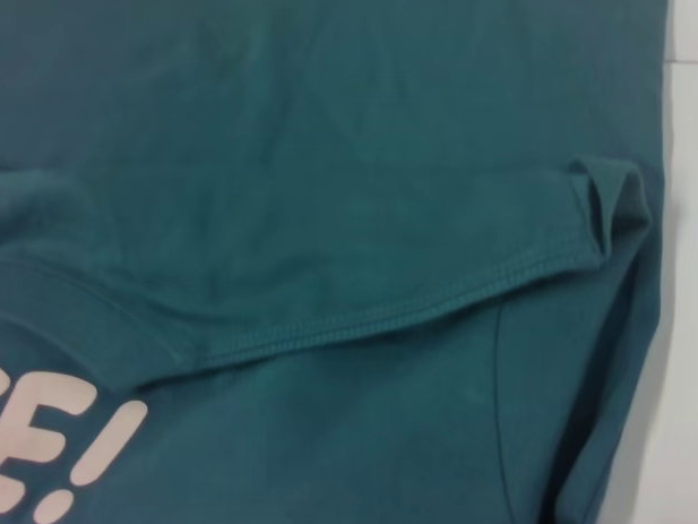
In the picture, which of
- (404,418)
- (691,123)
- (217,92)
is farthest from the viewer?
(217,92)

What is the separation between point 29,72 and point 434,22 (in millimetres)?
212

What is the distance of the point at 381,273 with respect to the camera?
0.874ft

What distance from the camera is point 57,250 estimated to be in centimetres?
29.9

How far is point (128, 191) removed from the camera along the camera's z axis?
1.018 feet

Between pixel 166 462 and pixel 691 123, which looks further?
pixel 691 123

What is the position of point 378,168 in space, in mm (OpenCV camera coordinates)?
(13, -40, 294)

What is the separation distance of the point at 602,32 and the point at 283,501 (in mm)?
243

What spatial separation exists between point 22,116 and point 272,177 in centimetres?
14.2

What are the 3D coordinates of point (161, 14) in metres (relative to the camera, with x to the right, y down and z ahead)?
(-0.101, -0.133, 0.373)

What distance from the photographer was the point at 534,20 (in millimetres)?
323

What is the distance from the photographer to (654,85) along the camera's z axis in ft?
0.96

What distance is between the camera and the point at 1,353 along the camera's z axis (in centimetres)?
27.6

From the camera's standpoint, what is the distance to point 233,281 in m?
0.28

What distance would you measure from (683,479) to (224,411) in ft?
0.50

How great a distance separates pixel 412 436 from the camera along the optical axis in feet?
0.75

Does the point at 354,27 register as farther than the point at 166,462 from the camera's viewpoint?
Yes

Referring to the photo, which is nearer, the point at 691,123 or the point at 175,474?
the point at 175,474

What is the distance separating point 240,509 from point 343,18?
0.24 metres

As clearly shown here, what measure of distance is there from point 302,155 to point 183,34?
4.42 inches

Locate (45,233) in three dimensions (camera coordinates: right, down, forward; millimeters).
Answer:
(-133, -12, 305)

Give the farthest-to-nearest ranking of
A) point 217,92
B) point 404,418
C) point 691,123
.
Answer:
point 217,92 > point 691,123 > point 404,418

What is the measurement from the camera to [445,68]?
1.041 ft
